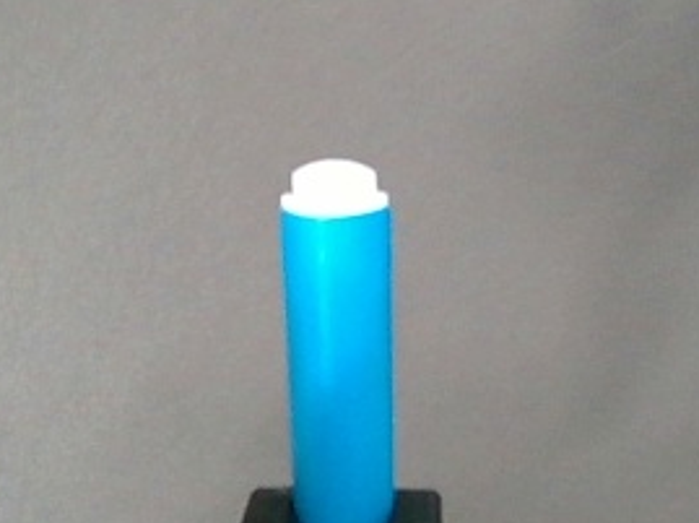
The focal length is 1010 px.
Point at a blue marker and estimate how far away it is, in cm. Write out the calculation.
Position in the image: (339, 336)
Opposite edges: (294, 494), (393, 494)
Size in the image = 393 - 294 = 99 px
Physical size ≈ 1.4 cm
Distance from the camera = focal length · physical size / size in the image = 1010 · 1.4 / 99 = 14.3 cm
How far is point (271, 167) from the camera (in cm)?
29.8
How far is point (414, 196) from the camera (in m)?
0.302
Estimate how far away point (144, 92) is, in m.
0.293
